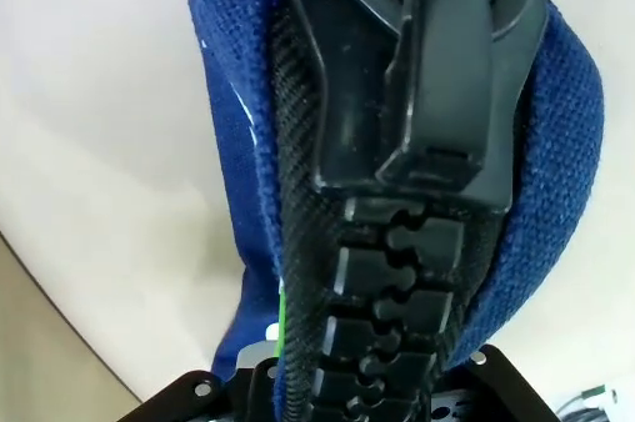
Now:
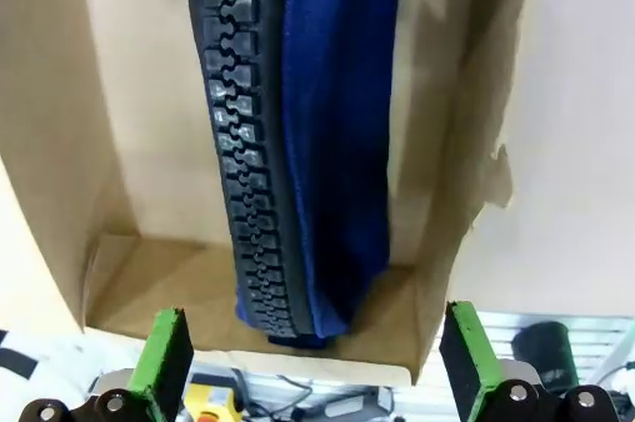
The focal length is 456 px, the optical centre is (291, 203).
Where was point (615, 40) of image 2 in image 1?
[183, 208]
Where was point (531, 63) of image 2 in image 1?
[106, 268]
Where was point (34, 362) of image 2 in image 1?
out of view
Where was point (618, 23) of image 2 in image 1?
[170, 188]
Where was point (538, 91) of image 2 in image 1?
[137, 290]
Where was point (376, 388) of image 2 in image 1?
out of view
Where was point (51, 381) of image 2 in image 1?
out of view
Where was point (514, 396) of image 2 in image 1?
on the gripper
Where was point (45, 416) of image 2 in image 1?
on the gripper
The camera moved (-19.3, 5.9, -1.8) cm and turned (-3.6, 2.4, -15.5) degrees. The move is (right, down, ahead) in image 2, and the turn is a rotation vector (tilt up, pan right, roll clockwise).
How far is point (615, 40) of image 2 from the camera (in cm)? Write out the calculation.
Same point in image 1: (183, 208)
Lens distortion: too large to triangulate
Estimated depth ~ 16.6 cm
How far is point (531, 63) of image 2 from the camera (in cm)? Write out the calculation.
Same point in image 1: (106, 268)
Lens distortion: too large to triangulate
Estimated depth ~ 18.3 cm
